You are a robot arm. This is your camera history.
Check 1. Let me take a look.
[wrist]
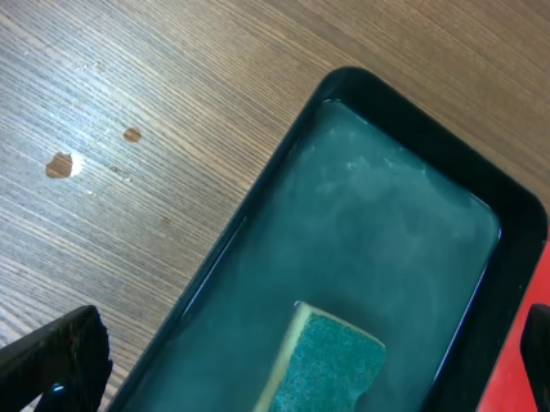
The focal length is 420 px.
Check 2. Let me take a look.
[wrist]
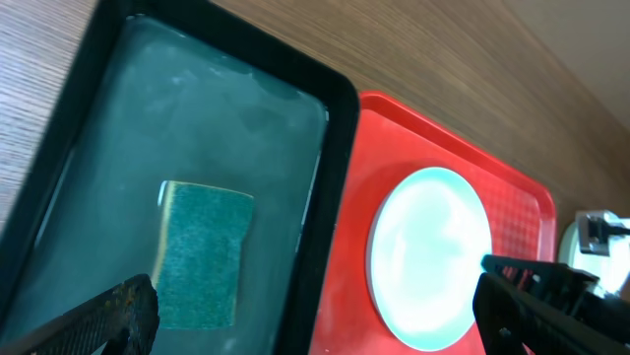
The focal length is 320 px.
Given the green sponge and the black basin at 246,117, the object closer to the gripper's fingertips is the green sponge.
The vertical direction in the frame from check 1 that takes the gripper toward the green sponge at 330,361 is down.
